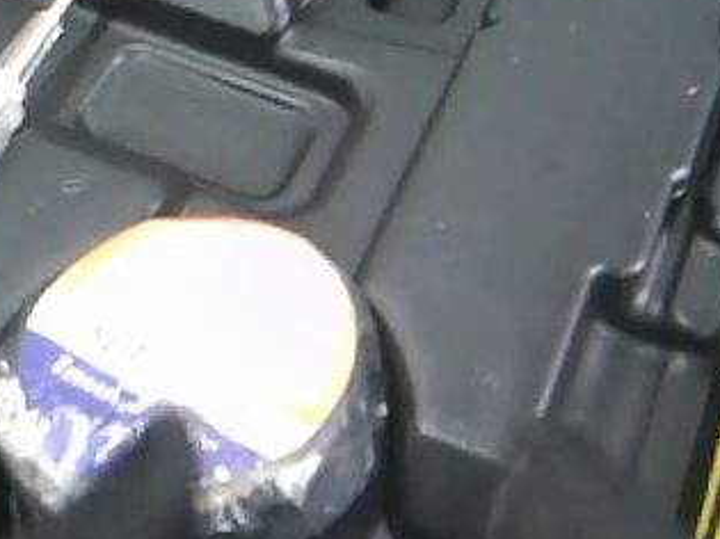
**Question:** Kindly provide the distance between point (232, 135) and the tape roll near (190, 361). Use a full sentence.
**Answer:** Measured point to point, point (232, 135) and the tape roll near (190, 361) are 0.064m apart.

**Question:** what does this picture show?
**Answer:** a close-up of a round, plastic-wrapped item with a white, orange and purple label, resting on a molded black plastic surface.

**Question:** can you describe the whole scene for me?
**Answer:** a molded black plastic surface with recesses and ridges fills most of the view. a round wrapped item with a bright label sits on it, and dark, blurry shapes show along the bottom edge. there's also a bit of something pale at the top left and a bit of yellow at the lower right.

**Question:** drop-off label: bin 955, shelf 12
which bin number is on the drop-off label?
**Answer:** it's bin 955.

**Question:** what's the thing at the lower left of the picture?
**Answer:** it's a round item in shiny wrapping, probably a roll of tape, with a white, orange and purple label.

